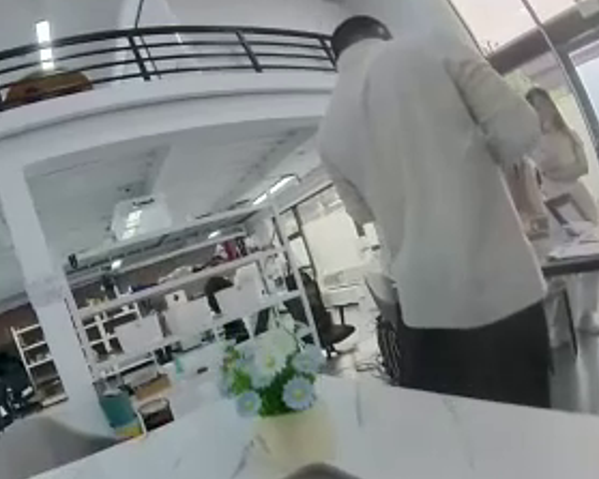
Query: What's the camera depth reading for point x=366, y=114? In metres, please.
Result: 0.82 m
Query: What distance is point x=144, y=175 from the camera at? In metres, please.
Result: 3.78 m
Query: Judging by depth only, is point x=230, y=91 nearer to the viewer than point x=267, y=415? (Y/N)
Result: N
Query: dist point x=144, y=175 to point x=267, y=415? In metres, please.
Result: 3.99 m
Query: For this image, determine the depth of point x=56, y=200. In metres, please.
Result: 3.10 m
